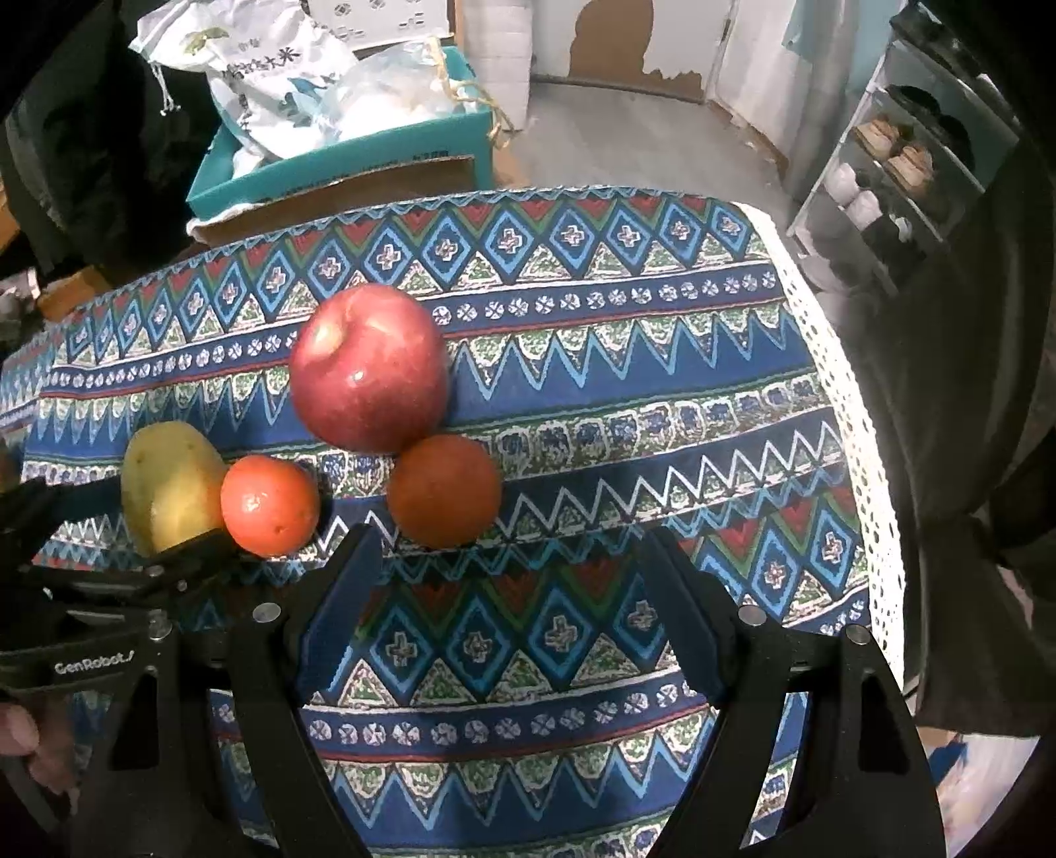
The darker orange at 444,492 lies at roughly 15cm from the camera.
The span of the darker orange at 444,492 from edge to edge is 5cm.
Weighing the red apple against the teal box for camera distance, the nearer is the red apple.
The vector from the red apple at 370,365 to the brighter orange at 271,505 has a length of 7cm.
